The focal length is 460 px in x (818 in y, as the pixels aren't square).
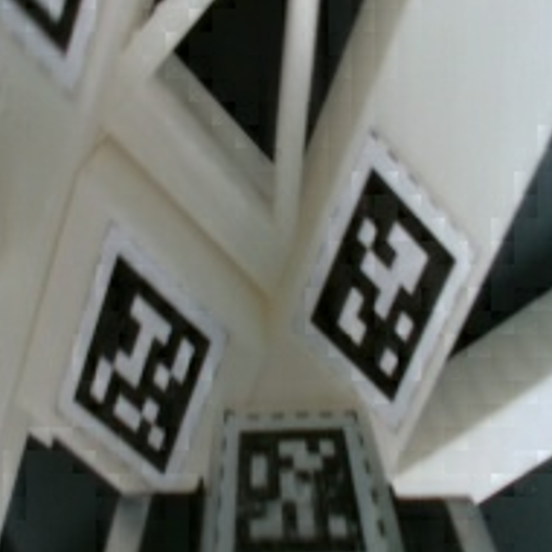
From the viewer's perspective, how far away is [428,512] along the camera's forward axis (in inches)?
2.82

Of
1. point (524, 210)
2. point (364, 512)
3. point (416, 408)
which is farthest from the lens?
point (524, 210)

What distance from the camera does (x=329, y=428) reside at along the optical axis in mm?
85

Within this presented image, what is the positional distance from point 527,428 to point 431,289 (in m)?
0.116

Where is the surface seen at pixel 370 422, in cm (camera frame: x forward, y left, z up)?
(8.9, -1.8, -1.6)

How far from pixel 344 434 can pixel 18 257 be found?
6.1cm

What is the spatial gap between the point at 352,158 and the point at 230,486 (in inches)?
1.48

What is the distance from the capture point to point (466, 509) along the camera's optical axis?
74mm

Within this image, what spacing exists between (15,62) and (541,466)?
0.750 ft

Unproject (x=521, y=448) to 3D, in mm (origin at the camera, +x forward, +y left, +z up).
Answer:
(178, -93, -37)

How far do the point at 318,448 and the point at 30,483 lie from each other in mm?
176

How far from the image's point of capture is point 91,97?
0.076m

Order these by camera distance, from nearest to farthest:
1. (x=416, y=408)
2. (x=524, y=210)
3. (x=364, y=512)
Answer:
(x=364, y=512) < (x=416, y=408) < (x=524, y=210)

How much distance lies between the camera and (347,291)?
8.6 cm

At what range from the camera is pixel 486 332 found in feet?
0.655

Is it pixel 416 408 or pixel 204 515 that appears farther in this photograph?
pixel 416 408

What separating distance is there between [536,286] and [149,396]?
171 millimetres

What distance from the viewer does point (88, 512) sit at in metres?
0.207

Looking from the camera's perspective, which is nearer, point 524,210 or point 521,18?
point 521,18

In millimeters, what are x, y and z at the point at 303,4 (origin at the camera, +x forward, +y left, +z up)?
(83, -5, 28)

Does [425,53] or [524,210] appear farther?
[524,210]

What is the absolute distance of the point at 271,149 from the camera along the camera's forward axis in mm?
179

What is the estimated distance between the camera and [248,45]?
170mm
